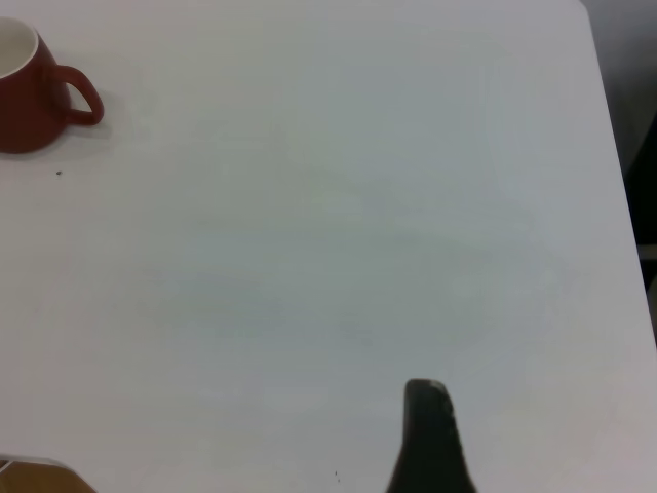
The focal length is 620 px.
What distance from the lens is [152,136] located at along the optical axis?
1.869ft

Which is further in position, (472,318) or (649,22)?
(649,22)

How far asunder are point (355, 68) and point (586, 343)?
33.3cm

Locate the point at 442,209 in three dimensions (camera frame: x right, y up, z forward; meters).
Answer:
(0.104, 0.037, 0.542)

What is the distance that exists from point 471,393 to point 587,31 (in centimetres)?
41.9

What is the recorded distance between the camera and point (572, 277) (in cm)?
51.4

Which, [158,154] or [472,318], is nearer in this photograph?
[472,318]

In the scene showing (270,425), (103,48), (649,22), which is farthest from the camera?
(649,22)

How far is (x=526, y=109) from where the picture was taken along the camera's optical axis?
60.0 centimetres

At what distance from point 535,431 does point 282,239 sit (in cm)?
24.3

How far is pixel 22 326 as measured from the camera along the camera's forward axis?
478 millimetres

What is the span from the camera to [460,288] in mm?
506

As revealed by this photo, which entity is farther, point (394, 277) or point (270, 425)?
point (394, 277)

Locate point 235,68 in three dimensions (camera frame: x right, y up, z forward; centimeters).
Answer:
(-8.5, 18.0, 61.4)

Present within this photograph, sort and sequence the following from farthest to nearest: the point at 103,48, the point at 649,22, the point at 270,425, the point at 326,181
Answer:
the point at 649,22, the point at 103,48, the point at 326,181, the point at 270,425

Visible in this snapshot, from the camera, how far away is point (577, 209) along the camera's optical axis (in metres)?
0.547

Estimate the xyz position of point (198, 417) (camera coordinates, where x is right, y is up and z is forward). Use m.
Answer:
(-0.089, -0.119, 0.448)

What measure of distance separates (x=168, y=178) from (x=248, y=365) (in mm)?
187

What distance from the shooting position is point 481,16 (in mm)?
660

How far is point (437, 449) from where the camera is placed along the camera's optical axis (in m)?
0.098

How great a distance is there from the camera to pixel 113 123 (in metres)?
0.575

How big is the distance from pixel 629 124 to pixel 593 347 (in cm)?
59.1

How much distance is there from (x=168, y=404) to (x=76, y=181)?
219mm
